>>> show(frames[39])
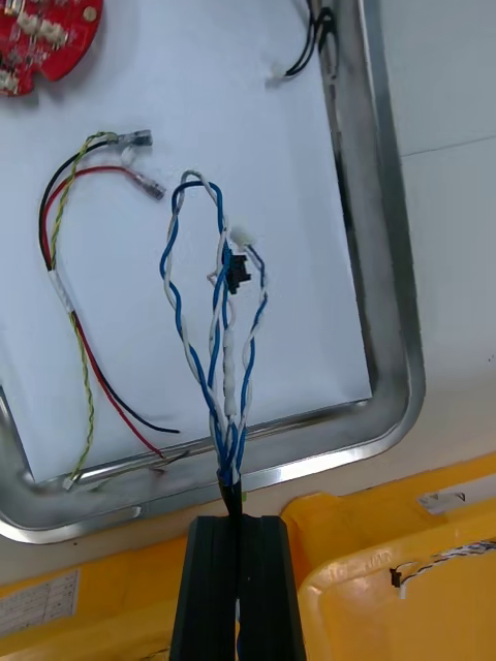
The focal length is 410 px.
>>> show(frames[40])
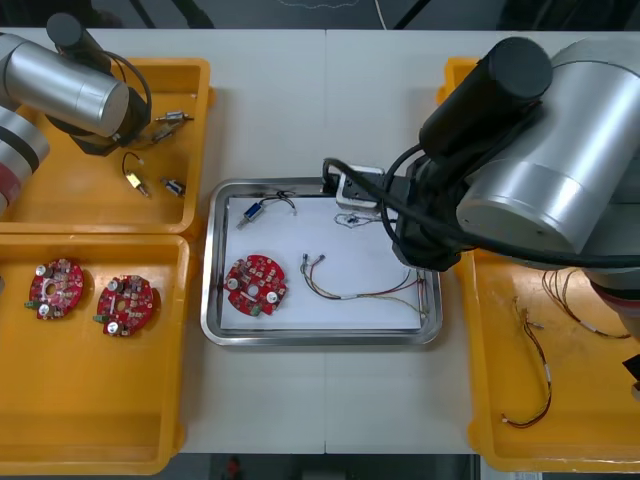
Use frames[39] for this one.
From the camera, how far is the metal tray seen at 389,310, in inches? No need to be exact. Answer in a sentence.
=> The depth of the metal tray seen at 389,310 is 9 in.
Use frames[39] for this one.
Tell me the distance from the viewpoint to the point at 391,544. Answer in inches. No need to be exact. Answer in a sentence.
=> Along the camera's viewing axis, the point at 391,544 is 8 in out.
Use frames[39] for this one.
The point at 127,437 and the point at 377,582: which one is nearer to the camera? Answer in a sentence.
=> Depth-wise, of the point at 127,437 and the point at 377,582, the nearer is the point at 127,437.
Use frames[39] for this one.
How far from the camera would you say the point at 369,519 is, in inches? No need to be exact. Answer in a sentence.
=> The camera sees the point at 369,519 at a depth of 10 in.
